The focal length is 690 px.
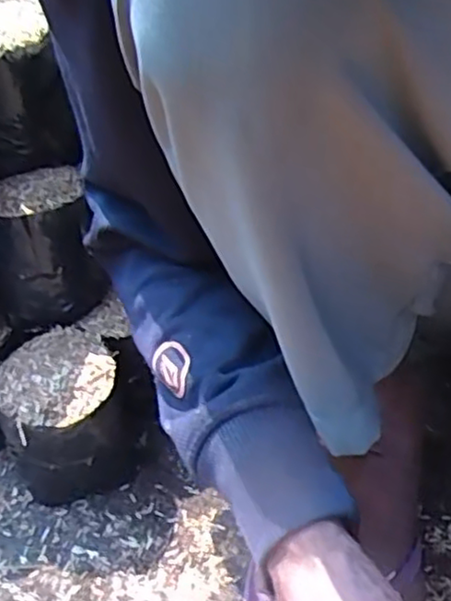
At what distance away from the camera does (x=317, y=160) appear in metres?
0.222

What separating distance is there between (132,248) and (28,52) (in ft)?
0.580

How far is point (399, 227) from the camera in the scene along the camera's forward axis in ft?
0.869

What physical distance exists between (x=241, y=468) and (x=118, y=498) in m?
0.247

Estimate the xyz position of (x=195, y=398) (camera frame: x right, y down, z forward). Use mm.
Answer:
(-16, 52, 363)

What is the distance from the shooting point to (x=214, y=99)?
209 mm

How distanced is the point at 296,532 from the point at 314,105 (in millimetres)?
188

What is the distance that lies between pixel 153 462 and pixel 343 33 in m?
0.442

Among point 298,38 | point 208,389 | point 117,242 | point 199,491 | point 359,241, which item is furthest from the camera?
point 199,491

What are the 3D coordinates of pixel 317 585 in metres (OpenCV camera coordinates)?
(0.039, 0.120, 0.286)

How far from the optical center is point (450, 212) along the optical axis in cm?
25.8

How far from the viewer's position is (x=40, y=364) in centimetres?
50.1

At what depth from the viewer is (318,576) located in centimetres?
28.8

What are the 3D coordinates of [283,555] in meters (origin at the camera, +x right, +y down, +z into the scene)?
(0.026, 0.114, 0.303)

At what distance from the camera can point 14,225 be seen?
0.498 meters

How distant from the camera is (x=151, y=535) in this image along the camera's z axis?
0.517 m

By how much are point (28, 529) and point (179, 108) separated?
1.332ft

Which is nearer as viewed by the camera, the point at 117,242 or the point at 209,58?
the point at 209,58

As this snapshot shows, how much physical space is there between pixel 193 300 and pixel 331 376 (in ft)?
0.299

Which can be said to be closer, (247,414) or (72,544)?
(247,414)

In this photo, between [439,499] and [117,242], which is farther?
[439,499]

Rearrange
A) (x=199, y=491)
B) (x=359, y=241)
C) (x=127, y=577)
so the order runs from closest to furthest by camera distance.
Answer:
(x=359, y=241)
(x=127, y=577)
(x=199, y=491)

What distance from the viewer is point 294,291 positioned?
11.23 inches
